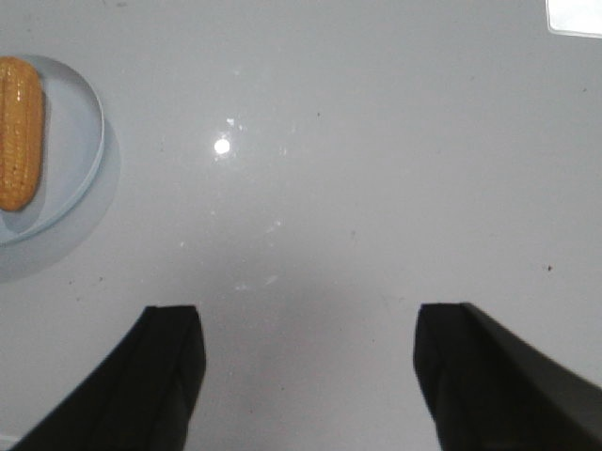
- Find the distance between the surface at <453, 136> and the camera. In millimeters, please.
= 404
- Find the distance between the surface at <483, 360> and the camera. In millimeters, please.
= 92
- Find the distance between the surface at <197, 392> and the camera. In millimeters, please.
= 106
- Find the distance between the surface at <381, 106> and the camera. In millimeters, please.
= 417
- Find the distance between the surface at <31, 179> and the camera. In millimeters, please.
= 375
